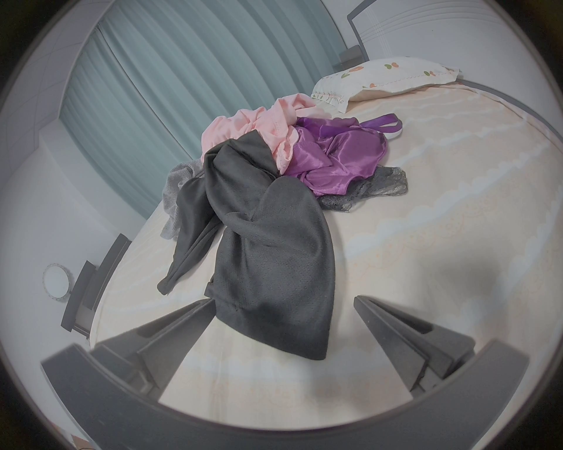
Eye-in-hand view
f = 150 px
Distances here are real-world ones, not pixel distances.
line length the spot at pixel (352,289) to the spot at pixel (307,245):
4.7 cm
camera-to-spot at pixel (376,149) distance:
15.2 cm
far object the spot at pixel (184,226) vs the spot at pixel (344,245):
the spot at pixel (184,226)
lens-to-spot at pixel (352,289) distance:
9.0 cm
